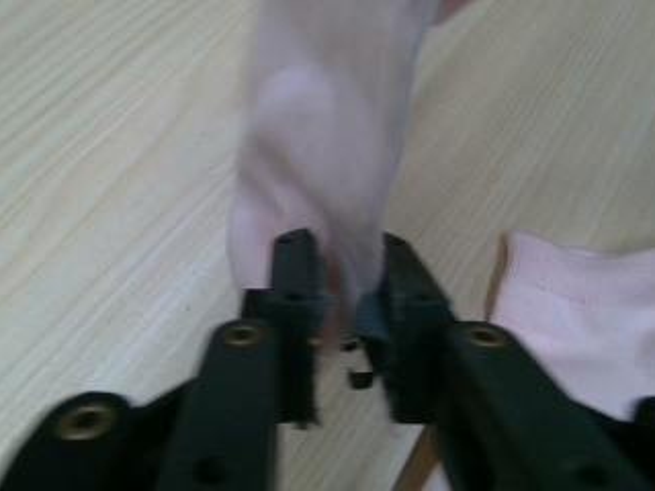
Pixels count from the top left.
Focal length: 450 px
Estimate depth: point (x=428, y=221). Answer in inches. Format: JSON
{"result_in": 6.1}
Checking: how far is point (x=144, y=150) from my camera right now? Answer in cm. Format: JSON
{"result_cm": 16.0}
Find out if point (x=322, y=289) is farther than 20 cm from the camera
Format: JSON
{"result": false}
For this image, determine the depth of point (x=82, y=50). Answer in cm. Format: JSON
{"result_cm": 18.0}
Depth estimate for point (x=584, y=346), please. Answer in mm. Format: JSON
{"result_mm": 136}
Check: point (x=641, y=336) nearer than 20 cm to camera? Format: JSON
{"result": true}
